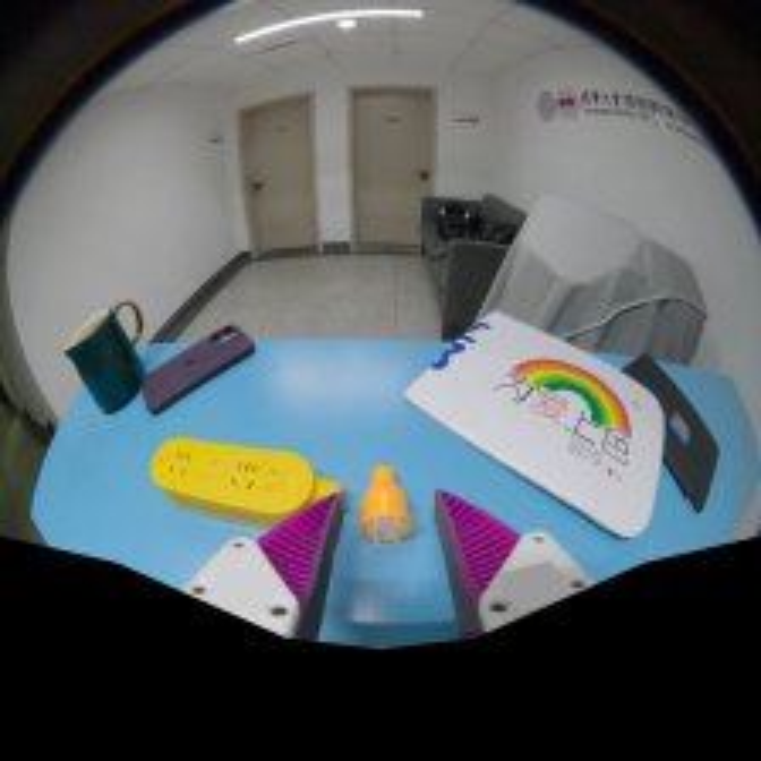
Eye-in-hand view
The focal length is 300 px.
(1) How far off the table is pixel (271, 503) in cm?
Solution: 3.3 cm
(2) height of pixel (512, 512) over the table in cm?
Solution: 0.0 cm
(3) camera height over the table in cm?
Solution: 21.8 cm
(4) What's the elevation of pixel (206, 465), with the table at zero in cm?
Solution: 3.2 cm
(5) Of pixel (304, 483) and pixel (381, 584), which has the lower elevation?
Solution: pixel (381, 584)
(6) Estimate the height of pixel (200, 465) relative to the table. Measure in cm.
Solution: 3.2 cm
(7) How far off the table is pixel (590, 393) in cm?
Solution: 1.7 cm
